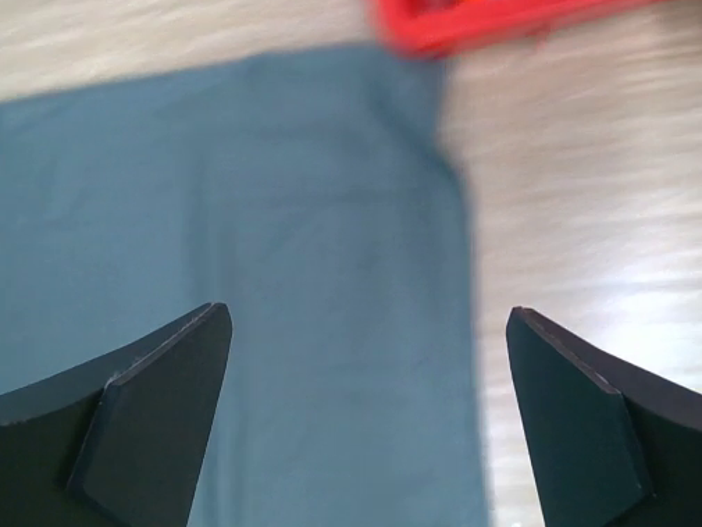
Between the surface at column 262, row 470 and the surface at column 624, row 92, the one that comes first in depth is the surface at column 624, row 92.
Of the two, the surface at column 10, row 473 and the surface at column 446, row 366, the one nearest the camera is the surface at column 10, row 473.
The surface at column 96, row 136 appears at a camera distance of 13.8 in.
